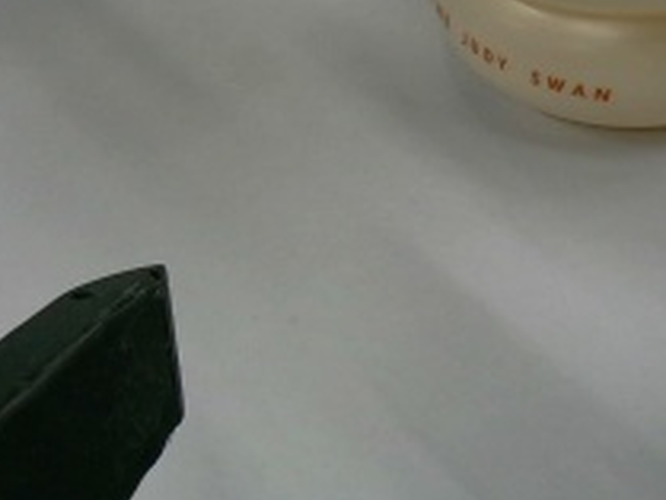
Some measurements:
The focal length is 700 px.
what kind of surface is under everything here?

It's a plain, smooth pale grey or white surface with soft shadows across it.

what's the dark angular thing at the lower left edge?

It looks like a finger or jaw of the gripper holding the camera.

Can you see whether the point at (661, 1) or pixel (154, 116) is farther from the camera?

Pixel (154, 116) is the farther one.

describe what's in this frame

A dark, angular gripper-like part comes in at the lower left over a pale grey surface, with part of a rounded cream object with orange-red lettering at the top right.

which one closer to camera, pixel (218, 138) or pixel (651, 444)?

Pixel (651, 444), it seems.

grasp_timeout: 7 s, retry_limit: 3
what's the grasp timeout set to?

The grasp timeout is 7 s.

